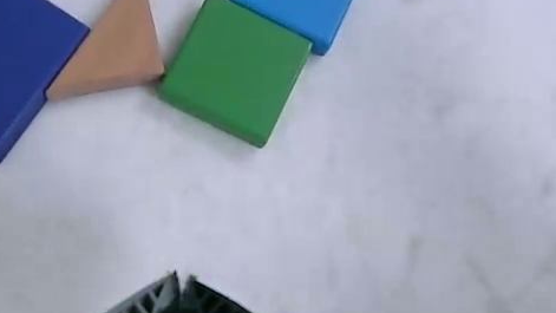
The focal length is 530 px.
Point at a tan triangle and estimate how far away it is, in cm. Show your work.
Location: (115, 44)
Opposite edges: (90, 30), (156, 78)
Size in pixels = sqrt((156 - 90)**2 + (78 - 30)**2) = 82 px
Real size ~ 2.5 cm
Distance = focal length * real size / size in pixels = 530 * 2.5 / 82 = 16.2 cm
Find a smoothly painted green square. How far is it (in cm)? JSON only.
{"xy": [236, 66], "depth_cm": 16.6}
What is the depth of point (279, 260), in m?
0.164
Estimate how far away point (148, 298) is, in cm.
11.7
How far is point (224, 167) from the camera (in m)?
0.166
